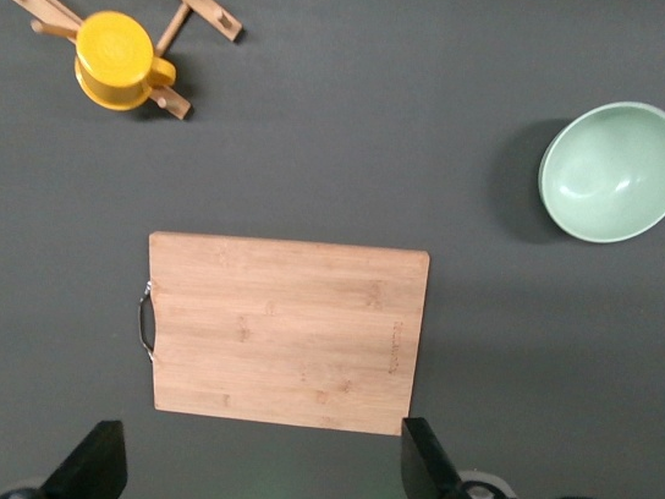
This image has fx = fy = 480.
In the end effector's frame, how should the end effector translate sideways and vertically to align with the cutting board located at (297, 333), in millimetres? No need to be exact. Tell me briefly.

Shift 13 mm to the right and 50 mm down.

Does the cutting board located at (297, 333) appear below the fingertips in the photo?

No.

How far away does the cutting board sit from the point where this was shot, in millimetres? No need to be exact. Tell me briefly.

The cutting board is at a depth of 577 mm.

